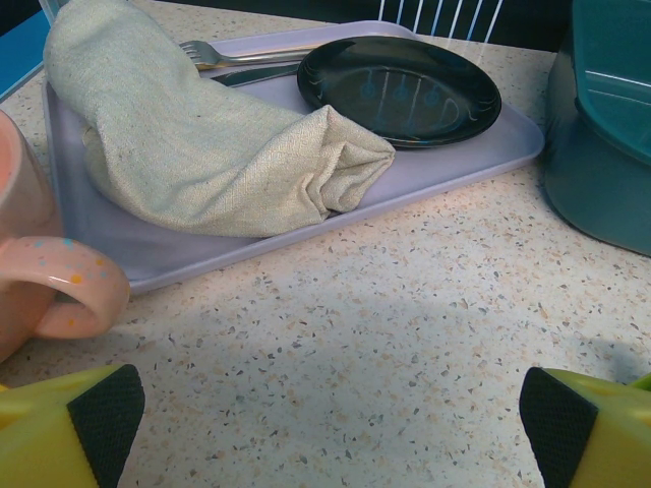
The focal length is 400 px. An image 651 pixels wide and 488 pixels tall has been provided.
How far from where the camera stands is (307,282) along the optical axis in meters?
0.20

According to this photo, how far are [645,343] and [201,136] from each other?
26.1 centimetres

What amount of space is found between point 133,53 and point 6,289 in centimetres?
18.2

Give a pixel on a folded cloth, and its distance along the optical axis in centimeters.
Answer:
(204,153), 22.8 centimeters

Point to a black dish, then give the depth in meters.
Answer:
(407, 86), 0.309 meters

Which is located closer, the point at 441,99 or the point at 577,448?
the point at 577,448

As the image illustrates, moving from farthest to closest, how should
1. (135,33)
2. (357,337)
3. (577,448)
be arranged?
(135,33), (357,337), (577,448)

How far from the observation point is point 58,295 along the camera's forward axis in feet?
0.49

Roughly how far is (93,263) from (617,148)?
226mm

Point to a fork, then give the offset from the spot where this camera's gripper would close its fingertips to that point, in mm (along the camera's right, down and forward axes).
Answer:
[205,55], offset (-93, -179, 209)

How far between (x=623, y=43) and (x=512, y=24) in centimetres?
10.7

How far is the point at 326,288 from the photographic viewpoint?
0.20 m

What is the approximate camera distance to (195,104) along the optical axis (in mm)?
257

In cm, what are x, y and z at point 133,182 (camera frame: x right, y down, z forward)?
(-9.4, -3.0, 19.3)

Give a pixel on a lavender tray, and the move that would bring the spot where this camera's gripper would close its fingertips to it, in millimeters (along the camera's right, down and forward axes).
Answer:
(488,153), offset (113, -98, 183)

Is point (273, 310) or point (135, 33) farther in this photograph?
point (135, 33)

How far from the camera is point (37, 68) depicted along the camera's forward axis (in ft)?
1.02

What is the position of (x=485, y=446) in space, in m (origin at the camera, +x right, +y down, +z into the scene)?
(0.064, 0.081, 0.156)

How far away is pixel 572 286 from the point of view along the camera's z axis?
21.0 centimetres

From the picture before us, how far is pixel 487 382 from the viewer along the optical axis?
173mm

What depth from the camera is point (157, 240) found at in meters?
0.20
